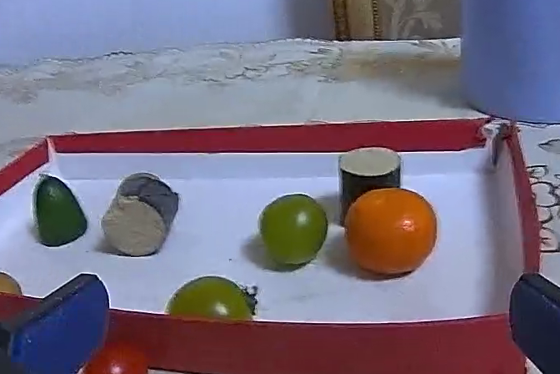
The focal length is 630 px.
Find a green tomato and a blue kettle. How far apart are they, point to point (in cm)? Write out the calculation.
Green tomato: pixel (292, 224), depth ≈ 29.7 cm
Blue kettle: pixel (556, 5), depth ≈ 42.2 cm
Difference in the image plane ≈ 23.1 cm
Depth difference = 42.2 - 29.7 = 12.5 cm
Straight-line distance = √(difference in the image plane² + depth difference²) = √(23.1² + 12.5²) = 26.3 cm
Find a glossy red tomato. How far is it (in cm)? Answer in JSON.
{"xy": [116, 371], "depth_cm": 21.3}
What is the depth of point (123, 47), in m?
1.101
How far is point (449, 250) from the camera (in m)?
0.301
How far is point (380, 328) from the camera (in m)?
0.203
